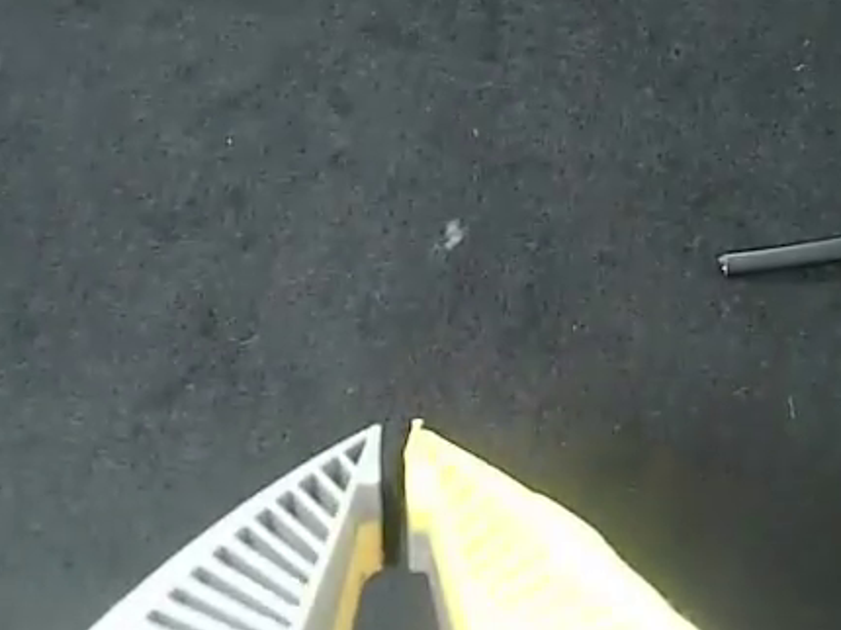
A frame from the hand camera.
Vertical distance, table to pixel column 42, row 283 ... 0.0 in
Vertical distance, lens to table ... 7.2 in
